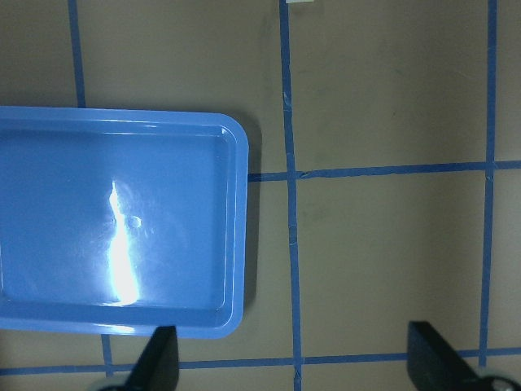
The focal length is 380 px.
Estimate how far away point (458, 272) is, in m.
0.47
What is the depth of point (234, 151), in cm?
43.2
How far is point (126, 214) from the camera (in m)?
0.47
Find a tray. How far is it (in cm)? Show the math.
Location: (124, 201)
Edges: (117, 333), (124, 110)
Apparent span = √((124 - 117)² + (333 - 110)²) = 223 px
Real span ≈ 26.4 cm
Distance = focal length · real span / apparent span = 380 · 26.4 / 223 = 45.0 cm
